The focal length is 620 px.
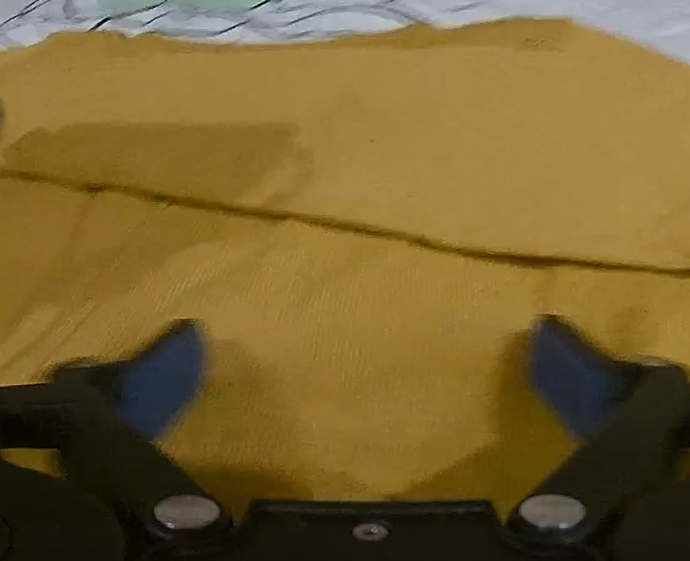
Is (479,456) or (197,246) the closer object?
(479,456)

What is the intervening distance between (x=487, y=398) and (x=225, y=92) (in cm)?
16.4

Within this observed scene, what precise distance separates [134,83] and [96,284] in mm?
123

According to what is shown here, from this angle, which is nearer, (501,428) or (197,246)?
(501,428)

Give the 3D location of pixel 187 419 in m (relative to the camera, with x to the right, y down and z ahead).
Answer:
(-0.034, 0.030, 0.128)

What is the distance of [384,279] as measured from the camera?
0.156m

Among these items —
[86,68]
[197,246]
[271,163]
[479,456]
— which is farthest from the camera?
[86,68]

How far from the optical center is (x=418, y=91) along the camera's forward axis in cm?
21.9

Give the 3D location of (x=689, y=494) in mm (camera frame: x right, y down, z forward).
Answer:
(36, 24, 57)

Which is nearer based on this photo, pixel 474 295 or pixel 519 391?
pixel 519 391

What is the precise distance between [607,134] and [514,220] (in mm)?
58

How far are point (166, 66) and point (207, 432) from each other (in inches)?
7.48

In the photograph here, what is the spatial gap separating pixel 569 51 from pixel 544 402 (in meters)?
0.172

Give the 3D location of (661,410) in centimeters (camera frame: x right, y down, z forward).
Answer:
(4.3, 1.9, 7.6)

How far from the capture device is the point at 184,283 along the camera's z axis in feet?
0.527

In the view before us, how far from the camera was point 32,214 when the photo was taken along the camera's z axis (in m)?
0.190

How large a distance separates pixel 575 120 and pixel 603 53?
0.057 m

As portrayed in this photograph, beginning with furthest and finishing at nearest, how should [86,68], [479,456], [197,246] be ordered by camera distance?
[86,68] → [197,246] → [479,456]

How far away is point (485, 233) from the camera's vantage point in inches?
6.39

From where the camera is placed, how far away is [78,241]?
17.8 centimetres

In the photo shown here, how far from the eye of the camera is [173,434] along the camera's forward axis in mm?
125

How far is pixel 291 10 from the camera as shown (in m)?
0.307

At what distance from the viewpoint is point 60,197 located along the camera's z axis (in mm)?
195
